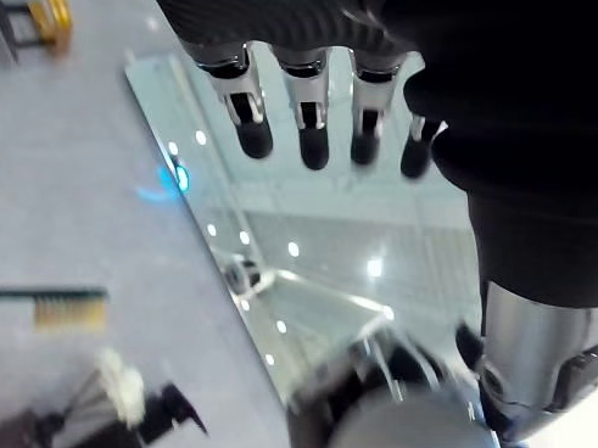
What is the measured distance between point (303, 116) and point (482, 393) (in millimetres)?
138

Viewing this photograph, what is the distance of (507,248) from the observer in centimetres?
7.2

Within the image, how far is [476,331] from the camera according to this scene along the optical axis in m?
0.141

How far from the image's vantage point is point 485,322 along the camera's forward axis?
9.3 centimetres

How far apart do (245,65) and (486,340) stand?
0.118 m

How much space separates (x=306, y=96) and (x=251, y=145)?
3.3cm

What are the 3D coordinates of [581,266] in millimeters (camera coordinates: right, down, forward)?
(54, 8, 65)

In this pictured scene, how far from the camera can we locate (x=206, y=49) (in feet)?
0.338

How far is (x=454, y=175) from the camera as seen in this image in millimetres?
69

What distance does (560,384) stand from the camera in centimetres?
8.6

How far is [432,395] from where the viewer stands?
15.2 centimetres

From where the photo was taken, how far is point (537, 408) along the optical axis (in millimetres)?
94

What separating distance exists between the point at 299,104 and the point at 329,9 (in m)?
0.094

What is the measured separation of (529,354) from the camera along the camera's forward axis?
85 mm

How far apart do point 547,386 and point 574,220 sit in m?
0.055

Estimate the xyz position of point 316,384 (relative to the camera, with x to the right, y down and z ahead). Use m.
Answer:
(0.009, 0.081, 0.183)

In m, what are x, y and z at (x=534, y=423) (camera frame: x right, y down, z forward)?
(0.074, 0.063, 0.105)

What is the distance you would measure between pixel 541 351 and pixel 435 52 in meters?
0.073
